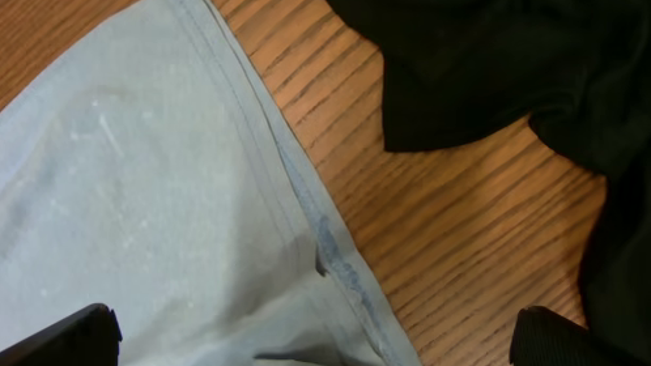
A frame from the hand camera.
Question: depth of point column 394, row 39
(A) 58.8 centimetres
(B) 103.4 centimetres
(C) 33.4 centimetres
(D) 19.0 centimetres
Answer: (D) 19.0 centimetres

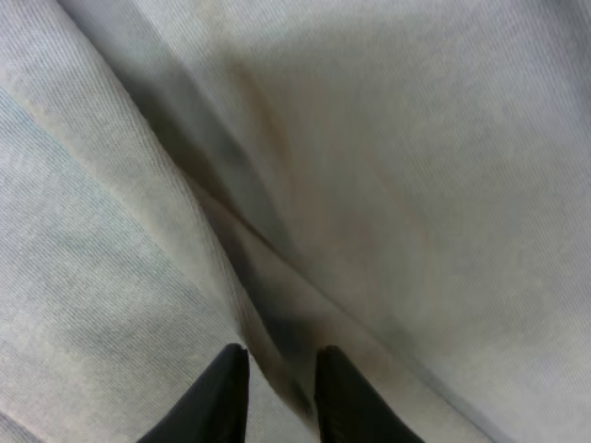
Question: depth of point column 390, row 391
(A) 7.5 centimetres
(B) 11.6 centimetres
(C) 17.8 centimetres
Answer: (B) 11.6 centimetres

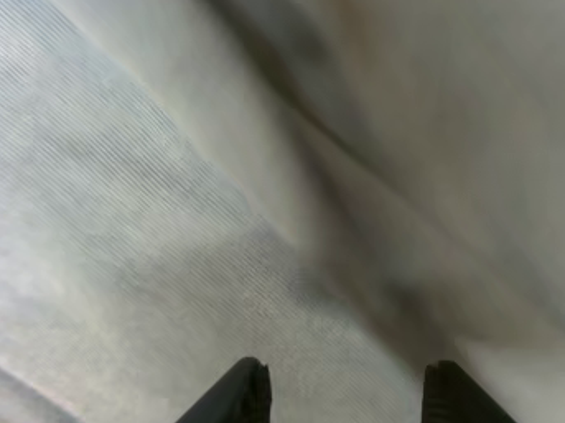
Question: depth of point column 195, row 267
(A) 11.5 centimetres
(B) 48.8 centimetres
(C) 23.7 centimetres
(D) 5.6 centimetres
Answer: (A) 11.5 centimetres

